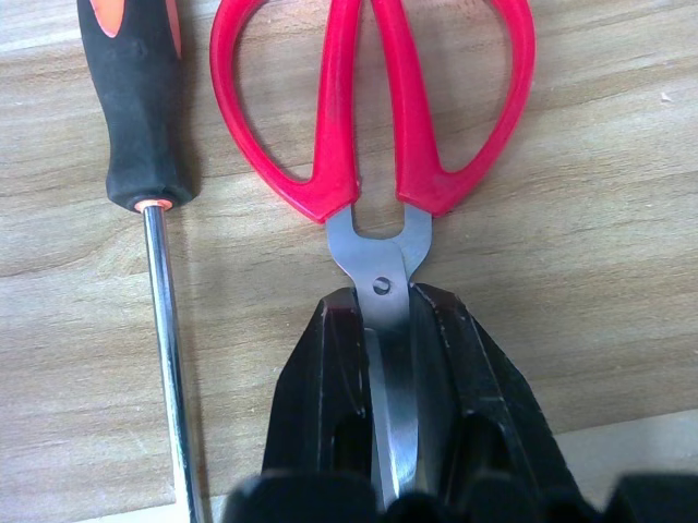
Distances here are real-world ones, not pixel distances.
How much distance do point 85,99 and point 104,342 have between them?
71mm

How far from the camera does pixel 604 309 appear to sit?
0.346 ft

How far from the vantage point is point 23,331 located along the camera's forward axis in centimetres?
11.2

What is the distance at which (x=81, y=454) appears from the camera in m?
0.105

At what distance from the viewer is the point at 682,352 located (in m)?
0.101

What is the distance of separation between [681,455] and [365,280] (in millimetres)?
85

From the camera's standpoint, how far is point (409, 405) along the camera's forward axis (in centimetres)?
9.4

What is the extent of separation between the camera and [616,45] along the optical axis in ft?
0.385

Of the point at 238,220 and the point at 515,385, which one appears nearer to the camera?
the point at 515,385

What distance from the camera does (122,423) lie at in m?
0.106

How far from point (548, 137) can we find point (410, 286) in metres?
0.057

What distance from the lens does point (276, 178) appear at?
11.2 centimetres

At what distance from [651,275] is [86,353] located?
14.5 centimetres

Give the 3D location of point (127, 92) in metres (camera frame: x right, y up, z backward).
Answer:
(-0.055, 0.043, -0.106)

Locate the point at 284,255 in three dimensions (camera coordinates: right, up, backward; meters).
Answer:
(-0.017, 0.002, -0.112)

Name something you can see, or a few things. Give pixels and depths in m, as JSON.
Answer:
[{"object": "slim screwdriver", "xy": [147, 218], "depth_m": 0.108}]

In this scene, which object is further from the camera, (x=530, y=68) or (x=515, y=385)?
(x=530, y=68)
